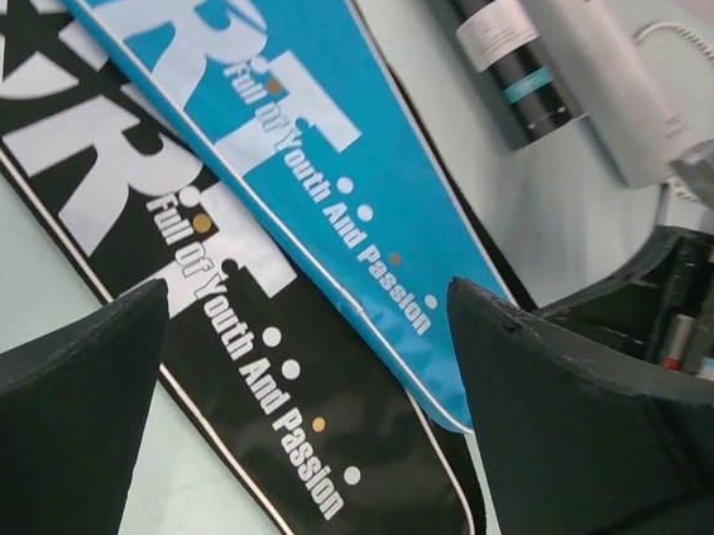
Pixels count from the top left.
fingertips to the white tube, forward component along the tool axis only?
10.9 inches
Say whether the arm needs to shift left or right to align with the white tube.
right
